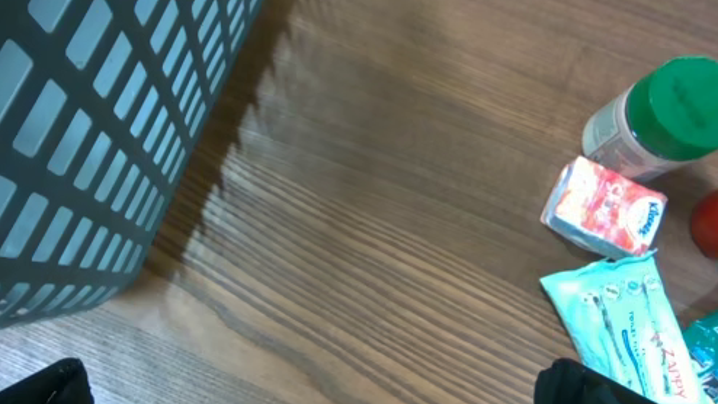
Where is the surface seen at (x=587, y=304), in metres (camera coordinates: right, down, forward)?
(0.161, 0.073, 0.344)

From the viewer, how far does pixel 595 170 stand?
36.8 centimetres

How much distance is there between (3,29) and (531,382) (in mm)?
366

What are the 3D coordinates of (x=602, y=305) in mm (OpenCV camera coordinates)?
(170, 73, 341)

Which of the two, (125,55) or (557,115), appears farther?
(557,115)

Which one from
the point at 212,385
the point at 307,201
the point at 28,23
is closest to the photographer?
the point at 28,23

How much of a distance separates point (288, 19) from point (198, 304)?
25.5 centimetres

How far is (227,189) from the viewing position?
371 mm

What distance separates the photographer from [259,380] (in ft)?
1.097

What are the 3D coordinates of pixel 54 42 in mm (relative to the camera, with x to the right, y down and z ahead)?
(-98, -51, 145)

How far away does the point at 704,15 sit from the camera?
0.447 m

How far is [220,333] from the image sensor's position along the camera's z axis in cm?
34.1

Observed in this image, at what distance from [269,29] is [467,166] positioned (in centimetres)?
20.6

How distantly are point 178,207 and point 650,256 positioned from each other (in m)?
0.355

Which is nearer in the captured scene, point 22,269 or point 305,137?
point 22,269

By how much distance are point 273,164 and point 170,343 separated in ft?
0.519

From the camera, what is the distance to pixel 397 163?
15.27 inches

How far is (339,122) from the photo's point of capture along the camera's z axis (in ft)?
1.291

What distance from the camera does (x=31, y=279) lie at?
18.5 centimetres

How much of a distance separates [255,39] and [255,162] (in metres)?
0.113

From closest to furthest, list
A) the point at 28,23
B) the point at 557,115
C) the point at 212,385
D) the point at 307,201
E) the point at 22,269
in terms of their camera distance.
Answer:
1. the point at 28,23
2. the point at 22,269
3. the point at 212,385
4. the point at 307,201
5. the point at 557,115

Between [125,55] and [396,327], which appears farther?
[396,327]

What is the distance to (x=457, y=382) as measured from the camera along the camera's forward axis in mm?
346
